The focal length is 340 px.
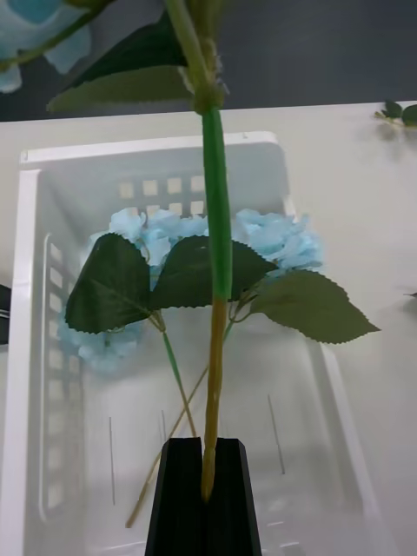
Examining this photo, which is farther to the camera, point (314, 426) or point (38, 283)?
point (314, 426)

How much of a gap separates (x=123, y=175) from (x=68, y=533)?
31.9 centimetres

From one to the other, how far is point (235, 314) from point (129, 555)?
0.761 feet

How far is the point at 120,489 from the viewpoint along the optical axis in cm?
31.0

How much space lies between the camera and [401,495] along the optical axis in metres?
0.33

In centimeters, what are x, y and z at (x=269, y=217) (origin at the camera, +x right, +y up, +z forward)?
(6.0, 5.8, 32.7)

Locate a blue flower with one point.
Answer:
(216, 261)

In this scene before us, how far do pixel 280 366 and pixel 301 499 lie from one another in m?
0.12

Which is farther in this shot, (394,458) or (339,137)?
(339,137)

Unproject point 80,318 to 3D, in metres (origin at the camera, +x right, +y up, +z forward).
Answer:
(-0.105, -0.033, 0.282)

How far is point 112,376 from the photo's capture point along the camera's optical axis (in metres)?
0.35

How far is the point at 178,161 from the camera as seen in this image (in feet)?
1.09

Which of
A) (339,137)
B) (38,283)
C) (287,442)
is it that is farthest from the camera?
(339,137)

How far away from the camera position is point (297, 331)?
0.37 metres

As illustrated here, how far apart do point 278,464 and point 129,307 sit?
20.7 centimetres

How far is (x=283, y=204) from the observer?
1.313 feet

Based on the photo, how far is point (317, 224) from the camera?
0.44 metres

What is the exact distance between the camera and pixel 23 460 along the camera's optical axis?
225 mm
